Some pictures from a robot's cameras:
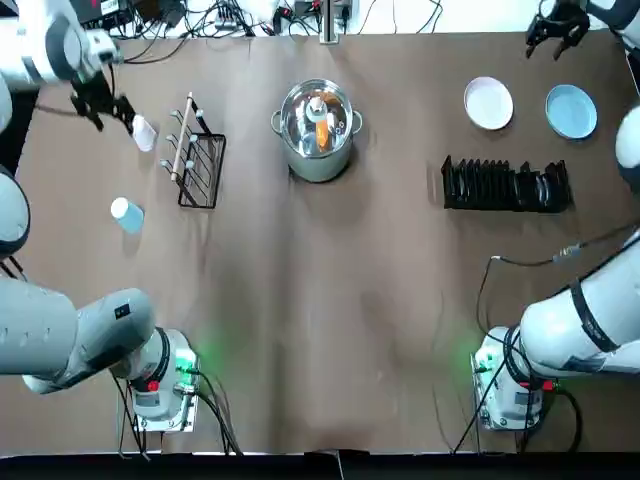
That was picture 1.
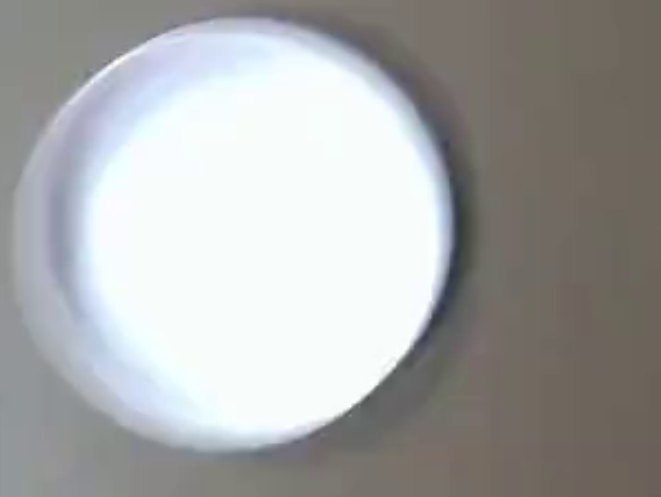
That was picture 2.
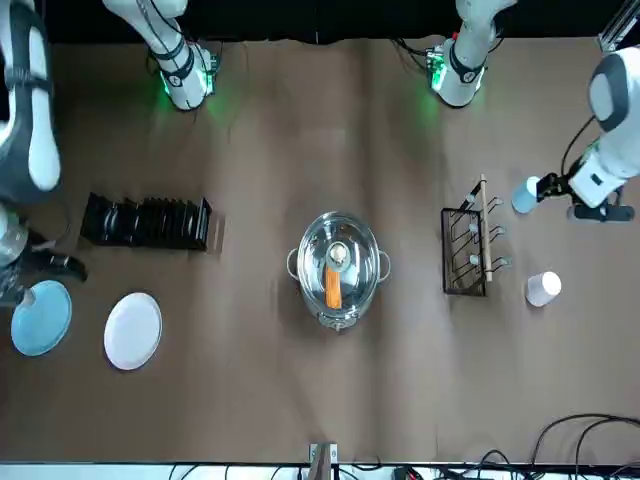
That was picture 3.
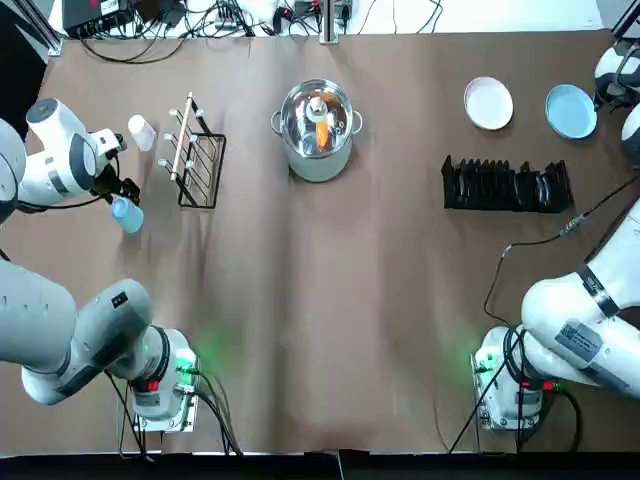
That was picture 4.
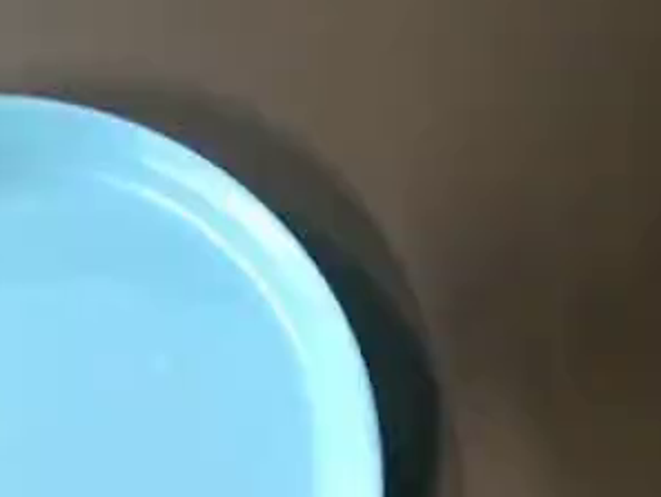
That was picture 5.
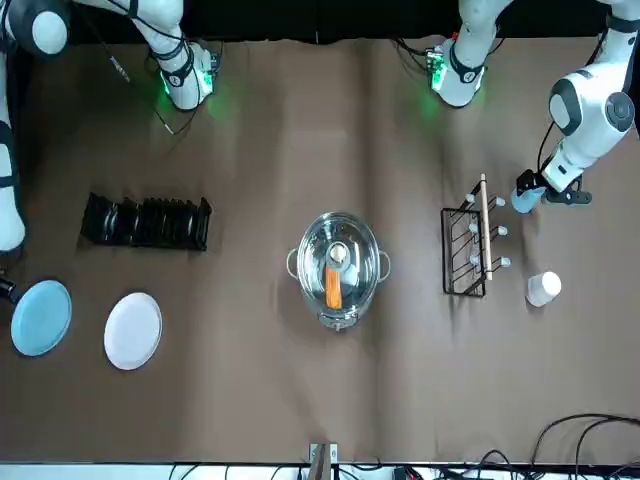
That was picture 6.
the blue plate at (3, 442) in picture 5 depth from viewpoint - 21.7 cm.
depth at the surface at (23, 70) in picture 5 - 23.5 cm.
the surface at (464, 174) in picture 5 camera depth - 24.0 cm.
